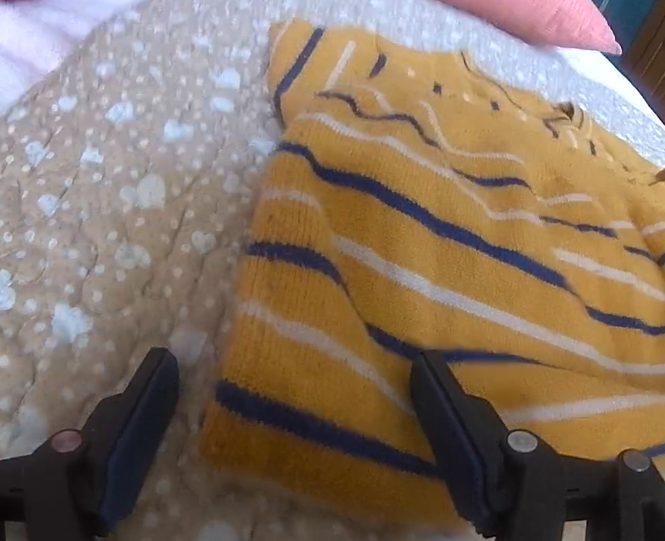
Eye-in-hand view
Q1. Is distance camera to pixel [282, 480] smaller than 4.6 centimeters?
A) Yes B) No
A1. B) No

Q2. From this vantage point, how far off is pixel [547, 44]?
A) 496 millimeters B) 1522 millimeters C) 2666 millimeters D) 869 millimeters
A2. A) 496 millimeters

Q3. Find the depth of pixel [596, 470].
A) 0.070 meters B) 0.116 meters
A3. A) 0.070 meters

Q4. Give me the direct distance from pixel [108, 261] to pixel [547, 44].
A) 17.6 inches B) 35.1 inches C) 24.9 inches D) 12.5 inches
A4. C) 24.9 inches

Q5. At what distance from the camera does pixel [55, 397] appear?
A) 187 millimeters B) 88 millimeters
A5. B) 88 millimeters

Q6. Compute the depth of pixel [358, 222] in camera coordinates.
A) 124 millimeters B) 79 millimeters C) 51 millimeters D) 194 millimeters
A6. A) 124 millimeters

